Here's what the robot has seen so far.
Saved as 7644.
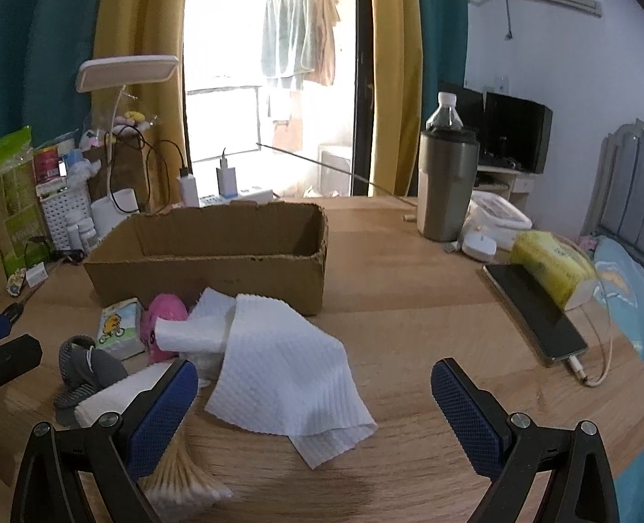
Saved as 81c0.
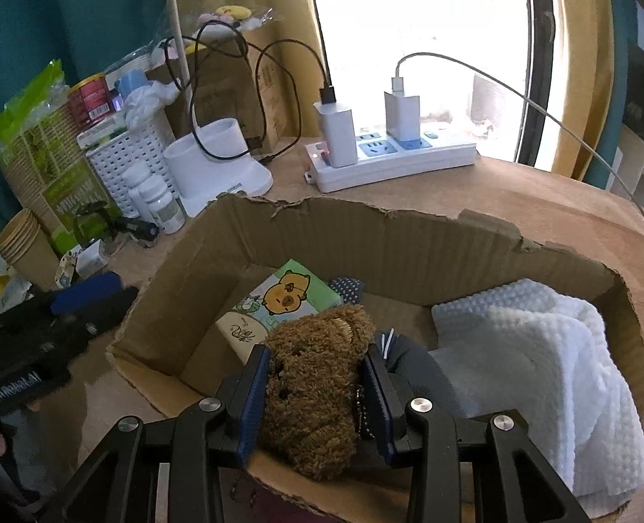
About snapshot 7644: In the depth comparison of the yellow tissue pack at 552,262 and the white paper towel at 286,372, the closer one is the white paper towel.
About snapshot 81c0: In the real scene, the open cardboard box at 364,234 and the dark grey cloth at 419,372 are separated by 0.078 m, point to point.
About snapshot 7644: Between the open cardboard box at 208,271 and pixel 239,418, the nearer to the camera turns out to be pixel 239,418.
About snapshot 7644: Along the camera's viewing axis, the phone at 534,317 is 0.241 m out.
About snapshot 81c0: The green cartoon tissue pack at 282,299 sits 0.157 m from the camera.
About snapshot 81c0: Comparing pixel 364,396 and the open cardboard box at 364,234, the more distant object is the open cardboard box at 364,234.
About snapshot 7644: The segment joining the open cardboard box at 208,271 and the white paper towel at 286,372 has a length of 0.111 m.
